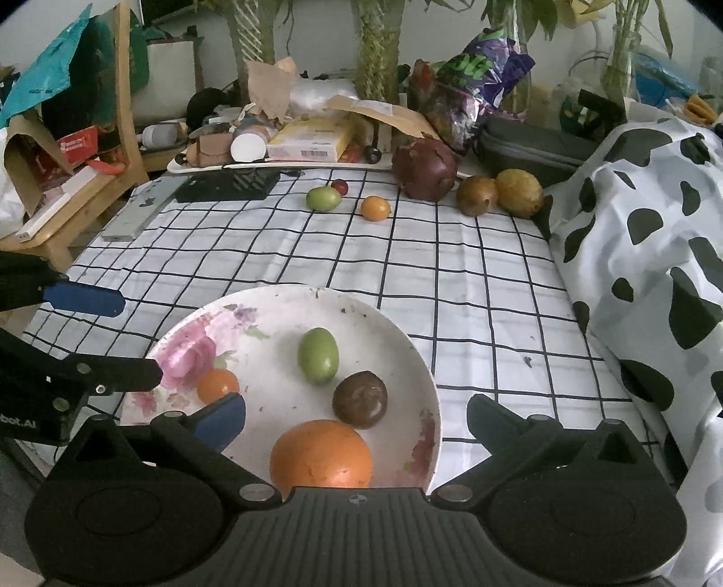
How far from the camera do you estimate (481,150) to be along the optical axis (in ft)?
1.285

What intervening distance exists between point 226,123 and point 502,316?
49.2 centimetres

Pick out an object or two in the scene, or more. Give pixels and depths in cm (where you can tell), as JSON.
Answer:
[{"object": "cluttered tray", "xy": [270, 165], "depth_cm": 42.7}, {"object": "green fruit", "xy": [318, 355], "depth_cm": 21.2}, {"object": "floral white plate", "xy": [288, 303], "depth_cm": 24.7}, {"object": "small orange fruit", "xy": [216, 384], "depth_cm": 20.0}, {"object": "cow-print cloth", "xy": [655, 226]}, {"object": "dark brown fruit", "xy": [359, 400], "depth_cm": 19.3}]

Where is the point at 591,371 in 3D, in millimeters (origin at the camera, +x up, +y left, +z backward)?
(-46, -188, -223)

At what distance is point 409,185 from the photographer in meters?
0.360

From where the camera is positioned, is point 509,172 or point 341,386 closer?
point 341,386

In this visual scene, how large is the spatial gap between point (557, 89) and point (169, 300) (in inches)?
27.11

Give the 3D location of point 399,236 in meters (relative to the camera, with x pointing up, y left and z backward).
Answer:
(0.079, -0.042, -0.335)

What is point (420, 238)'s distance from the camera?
0.332 meters

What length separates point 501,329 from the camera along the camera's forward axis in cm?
25.3

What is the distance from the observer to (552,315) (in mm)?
262

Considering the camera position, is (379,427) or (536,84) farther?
(536,84)

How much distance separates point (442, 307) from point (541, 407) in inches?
4.39

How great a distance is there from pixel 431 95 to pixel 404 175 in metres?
0.205

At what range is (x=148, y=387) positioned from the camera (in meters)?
0.140

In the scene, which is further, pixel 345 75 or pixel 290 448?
pixel 345 75

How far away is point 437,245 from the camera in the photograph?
32.2cm

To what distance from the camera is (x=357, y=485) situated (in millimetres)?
143
